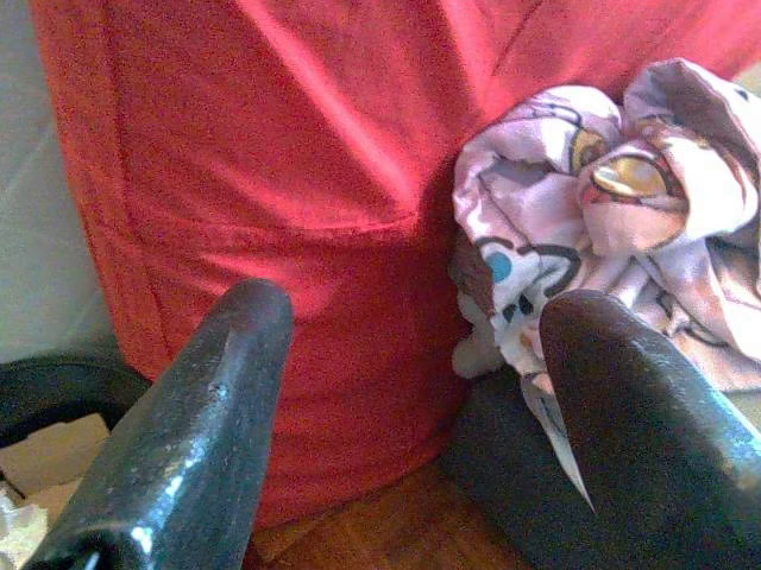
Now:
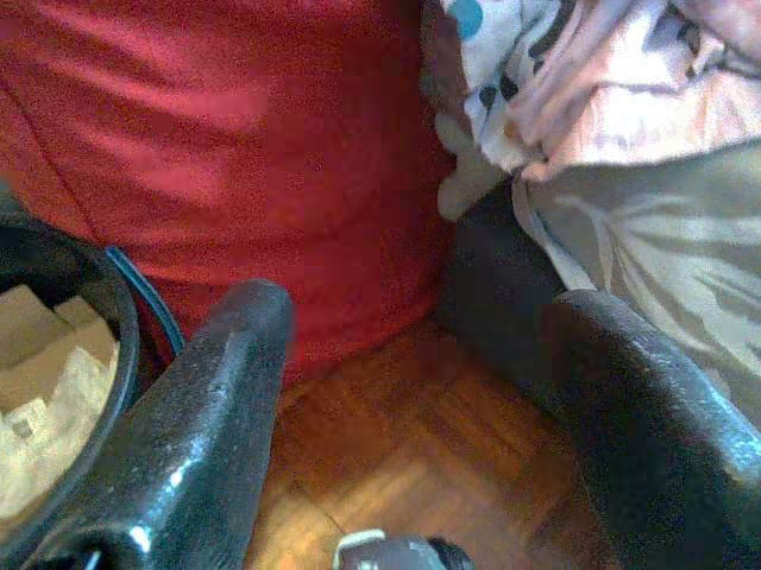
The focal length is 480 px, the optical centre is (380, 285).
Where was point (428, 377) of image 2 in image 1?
[429, 522]
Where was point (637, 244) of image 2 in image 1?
hidden
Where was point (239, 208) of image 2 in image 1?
[291, 373]
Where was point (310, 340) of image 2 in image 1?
[326, 479]
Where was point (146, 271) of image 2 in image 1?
hidden
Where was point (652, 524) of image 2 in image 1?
on the gripper
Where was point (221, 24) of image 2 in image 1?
[311, 252]
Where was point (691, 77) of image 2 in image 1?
[666, 336]
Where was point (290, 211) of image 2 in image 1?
[331, 375]
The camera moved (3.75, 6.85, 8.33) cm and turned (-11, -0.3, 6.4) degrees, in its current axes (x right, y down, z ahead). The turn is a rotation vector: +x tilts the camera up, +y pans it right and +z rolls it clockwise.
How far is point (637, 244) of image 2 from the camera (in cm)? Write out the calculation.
In image 1: hidden, so can't triangulate
Depth ~ 34.5 cm
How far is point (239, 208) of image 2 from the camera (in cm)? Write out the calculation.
In image 1: (291, 373)
Lens distortion: small
Without the rotation = (291, 373) rotated by (11, 0.3, -6.4) degrees = (300, 289)
Parallax in y = 289 - 208 = 81 px
Pixels from centre = 289 - 285 = 4 px
Depth = (focal length * move down - pixels from centre * move ahead) / parallax = (480 * 6.85 - 4 * 8.33) / 81 = (3288 - 33.32) / 81 = 3254.68 / 81 = 40.2 cm
